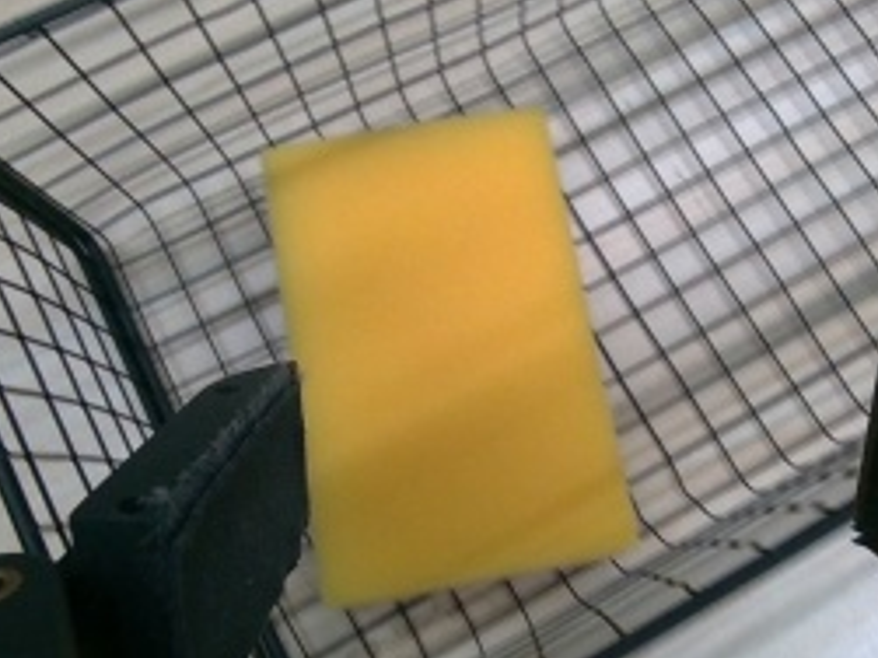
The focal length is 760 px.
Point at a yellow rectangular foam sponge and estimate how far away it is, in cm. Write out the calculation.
Pixel: (463, 453)
Endpoints: (394, 132), (483, 578)
Apparent span = √((483 - 394)² + (578 - 132)²) = 455 px
Actual span ≈ 10.4 cm
Depth = focal length · actual span / apparent span = 760 · 10.4 / 455 = 17.4 cm
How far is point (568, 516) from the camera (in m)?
0.162
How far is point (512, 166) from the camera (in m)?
0.179
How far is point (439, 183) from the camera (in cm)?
17.7
